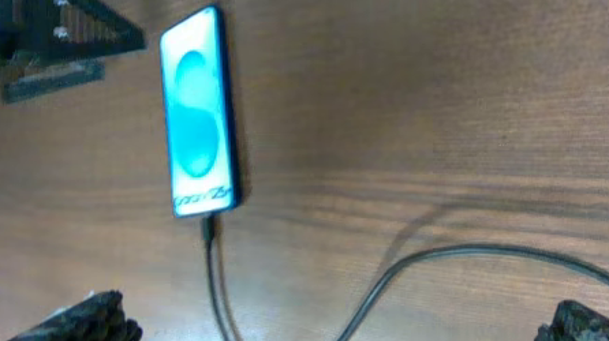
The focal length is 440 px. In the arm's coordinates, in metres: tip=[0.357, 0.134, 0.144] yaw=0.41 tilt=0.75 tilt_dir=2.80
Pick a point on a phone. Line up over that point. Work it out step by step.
Phone: at (204, 165)
Spot straight below the gripper: (513, 243)
Gap right in the image ≈ -0.225 m
Gap up in the image ≈ 0.041 m
Image right, in the arm's axes = (cos(yaw), sin(yaw)) = (cos(0.41), sin(0.41)) = (0.917, 0.399)
Image up, in the arm's axes = (-sin(yaw), cos(yaw)) = (-0.399, 0.917)
Move = gap right · image right + gap up · image up = -0.225 · (0.917, 0.399) + 0.041 · (-0.399, 0.917) = (-0.223, -0.052) m
New position = tip + move = (0.357, 0.134) + (-0.223, -0.052) = (0.134, 0.082) m
Length of the move = √((-0.223)² + (-0.052)²) = 0.229 m
Already lined up (within 0.02 m)? 0.229 ≥ 0.02, so no
